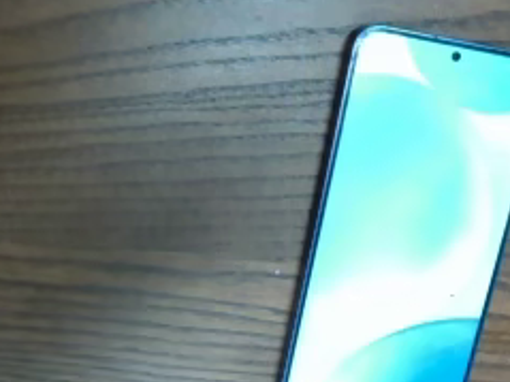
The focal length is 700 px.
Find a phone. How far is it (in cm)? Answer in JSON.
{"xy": [440, 99], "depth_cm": 24.7}
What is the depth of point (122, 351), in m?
0.26
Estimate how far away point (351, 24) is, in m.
0.24
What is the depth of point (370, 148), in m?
0.25
